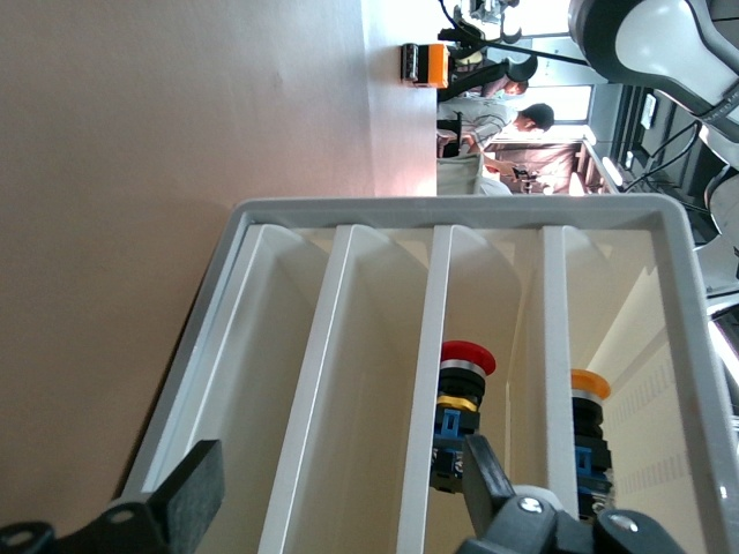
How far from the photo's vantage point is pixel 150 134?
0.786ft

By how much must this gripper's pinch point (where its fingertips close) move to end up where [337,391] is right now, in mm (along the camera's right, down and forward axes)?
(-11, 5, 110)

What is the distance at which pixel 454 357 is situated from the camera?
256mm

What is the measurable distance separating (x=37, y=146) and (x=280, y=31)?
0.25 meters

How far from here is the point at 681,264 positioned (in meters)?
0.24

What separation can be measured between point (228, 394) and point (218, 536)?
0.08 metres

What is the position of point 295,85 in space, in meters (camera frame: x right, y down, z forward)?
(-0.071, -0.179, 0.406)

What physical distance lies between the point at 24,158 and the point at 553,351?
0.829 ft

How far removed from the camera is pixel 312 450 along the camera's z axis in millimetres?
241

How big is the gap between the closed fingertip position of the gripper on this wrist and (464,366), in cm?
10.8

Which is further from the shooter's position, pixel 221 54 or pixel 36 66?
pixel 221 54

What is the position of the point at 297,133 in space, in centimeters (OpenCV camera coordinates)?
(-7.1, -13.9, 41.8)

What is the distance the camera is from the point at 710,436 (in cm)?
19.9

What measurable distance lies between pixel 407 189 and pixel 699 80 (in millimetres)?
560

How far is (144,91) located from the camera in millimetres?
233

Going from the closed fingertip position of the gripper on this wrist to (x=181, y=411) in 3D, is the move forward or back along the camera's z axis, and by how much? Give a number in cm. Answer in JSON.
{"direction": "forward", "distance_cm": 8.7}

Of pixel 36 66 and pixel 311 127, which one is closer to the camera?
pixel 36 66

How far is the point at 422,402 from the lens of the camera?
227 millimetres

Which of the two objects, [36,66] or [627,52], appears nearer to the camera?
[36,66]

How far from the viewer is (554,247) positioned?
0.857 feet

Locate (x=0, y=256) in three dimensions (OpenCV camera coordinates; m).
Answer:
(-0.142, -0.010, 0.169)

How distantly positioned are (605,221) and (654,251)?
0.03 metres

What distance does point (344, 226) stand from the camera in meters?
0.30

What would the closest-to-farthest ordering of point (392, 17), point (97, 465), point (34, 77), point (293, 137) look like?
point (34, 77)
point (97, 465)
point (293, 137)
point (392, 17)

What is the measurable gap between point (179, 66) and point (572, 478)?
0.30 meters

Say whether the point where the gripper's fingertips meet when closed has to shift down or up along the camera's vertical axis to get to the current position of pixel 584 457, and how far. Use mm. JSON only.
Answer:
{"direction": "down", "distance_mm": 27}

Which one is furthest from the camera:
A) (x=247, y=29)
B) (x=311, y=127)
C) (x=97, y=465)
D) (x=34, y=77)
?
(x=311, y=127)
